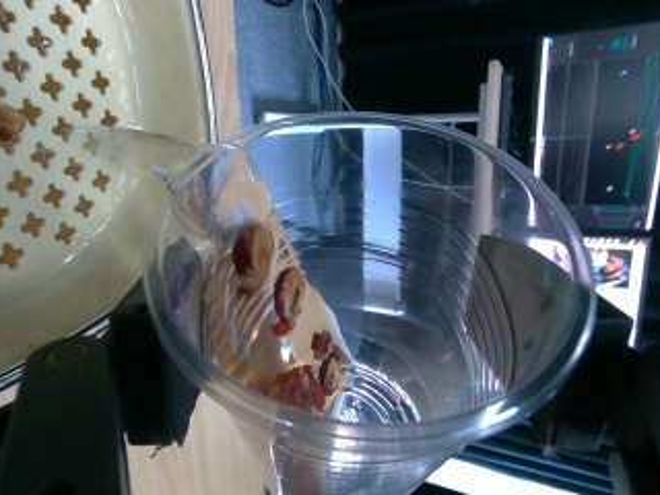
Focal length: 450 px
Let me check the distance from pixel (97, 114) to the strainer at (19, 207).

about 1.6 inches

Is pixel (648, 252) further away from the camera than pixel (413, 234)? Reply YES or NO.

YES

